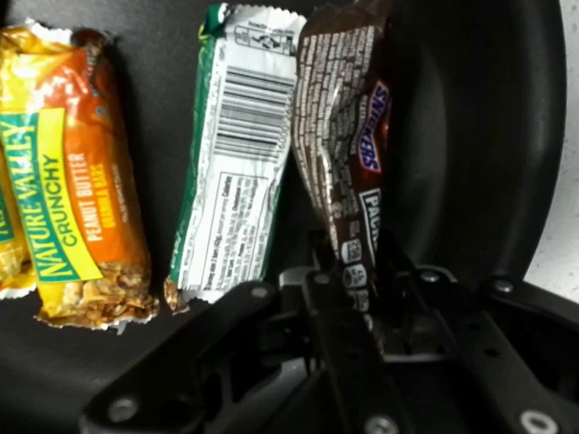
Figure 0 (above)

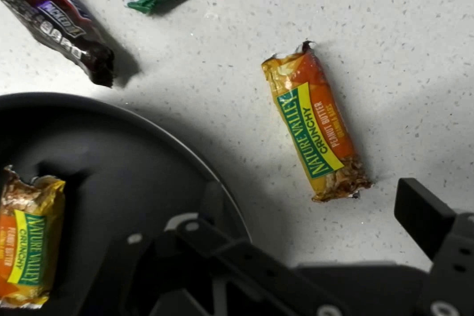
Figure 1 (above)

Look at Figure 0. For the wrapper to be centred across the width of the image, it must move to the right.
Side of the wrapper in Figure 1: right.
